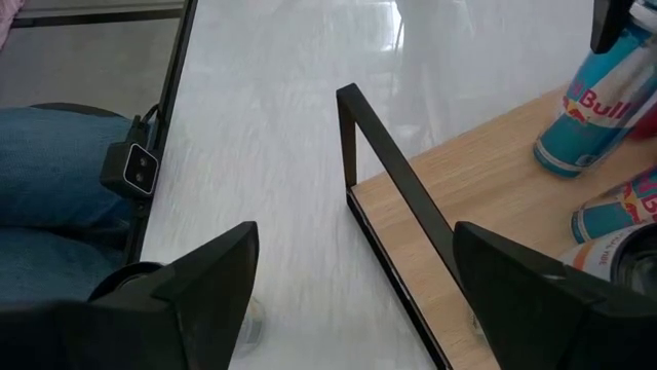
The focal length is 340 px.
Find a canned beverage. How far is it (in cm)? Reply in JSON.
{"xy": [612, 86], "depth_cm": 21.4}
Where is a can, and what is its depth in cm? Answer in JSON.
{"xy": [621, 209], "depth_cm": 22.2}
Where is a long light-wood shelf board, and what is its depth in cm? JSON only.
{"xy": [489, 185], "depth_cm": 28.6}
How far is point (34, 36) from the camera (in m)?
1.756
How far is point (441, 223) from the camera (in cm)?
14.7
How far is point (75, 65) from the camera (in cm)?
163.9
